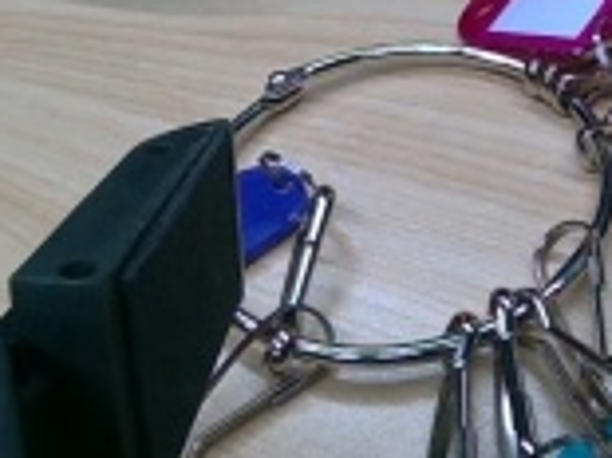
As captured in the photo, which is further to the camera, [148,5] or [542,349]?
[148,5]

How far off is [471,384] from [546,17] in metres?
0.090

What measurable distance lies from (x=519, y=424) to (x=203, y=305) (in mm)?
66

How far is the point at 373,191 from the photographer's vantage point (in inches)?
7.04

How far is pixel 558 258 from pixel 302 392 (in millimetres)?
53

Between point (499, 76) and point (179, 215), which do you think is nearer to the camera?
point (179, 215)

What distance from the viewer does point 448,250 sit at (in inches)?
6.51

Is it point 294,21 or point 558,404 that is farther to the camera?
point 294,21

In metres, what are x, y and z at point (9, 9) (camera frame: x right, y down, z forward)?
(-0.082, -0.062, 0.251)

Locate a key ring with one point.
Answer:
(436, 199)

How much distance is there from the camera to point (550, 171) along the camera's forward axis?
6.80 inches

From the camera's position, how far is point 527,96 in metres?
0.188

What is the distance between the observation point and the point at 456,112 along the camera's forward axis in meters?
0.190

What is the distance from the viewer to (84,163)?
202 mm

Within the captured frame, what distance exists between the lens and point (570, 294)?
0.500 ft

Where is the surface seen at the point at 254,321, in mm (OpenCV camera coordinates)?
(-8, 16, 159)

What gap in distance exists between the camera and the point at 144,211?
3.14 inches

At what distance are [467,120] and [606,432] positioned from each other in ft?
0.262
